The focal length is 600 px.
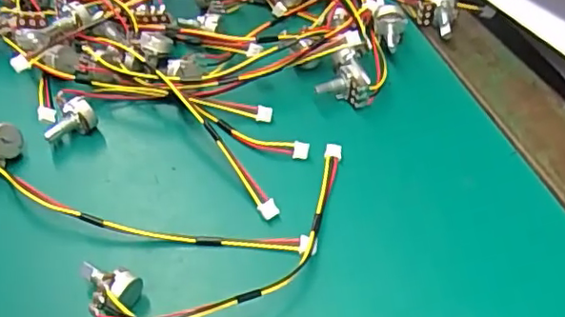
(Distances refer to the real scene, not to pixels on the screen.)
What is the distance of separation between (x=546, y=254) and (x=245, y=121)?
0.488ft

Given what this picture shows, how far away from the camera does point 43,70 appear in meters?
0.315

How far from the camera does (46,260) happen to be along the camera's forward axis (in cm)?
26.1

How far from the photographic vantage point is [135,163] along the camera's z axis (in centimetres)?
28.9

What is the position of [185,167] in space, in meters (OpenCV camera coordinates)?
(-0.045, 0.004, 0.282)

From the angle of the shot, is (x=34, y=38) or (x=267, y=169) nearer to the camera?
(x=267, y=169)

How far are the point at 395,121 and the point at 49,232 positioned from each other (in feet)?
0.564

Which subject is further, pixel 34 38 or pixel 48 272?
pixel 34 38

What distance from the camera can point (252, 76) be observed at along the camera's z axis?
0.300 metres

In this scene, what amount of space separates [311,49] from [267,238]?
0.104 metres

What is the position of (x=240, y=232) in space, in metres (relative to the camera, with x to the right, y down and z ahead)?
(-0.018, 0.032, 0.255)

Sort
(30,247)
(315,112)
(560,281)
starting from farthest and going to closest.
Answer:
(315,112)
(30,247)
(560,281)

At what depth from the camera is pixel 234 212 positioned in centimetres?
25.9

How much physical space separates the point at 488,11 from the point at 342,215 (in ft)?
0.519

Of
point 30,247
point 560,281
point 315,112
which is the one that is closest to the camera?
point 560,281

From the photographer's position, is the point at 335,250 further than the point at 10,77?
No

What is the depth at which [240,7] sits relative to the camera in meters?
0.349

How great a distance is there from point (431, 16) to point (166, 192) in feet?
0.573

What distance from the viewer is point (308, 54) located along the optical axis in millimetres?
308

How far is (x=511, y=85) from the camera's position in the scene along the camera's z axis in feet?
1.003

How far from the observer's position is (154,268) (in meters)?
0.248

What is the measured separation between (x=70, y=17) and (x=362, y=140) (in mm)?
162

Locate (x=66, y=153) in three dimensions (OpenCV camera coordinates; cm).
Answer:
(-10.6, -0.2, 29.9)
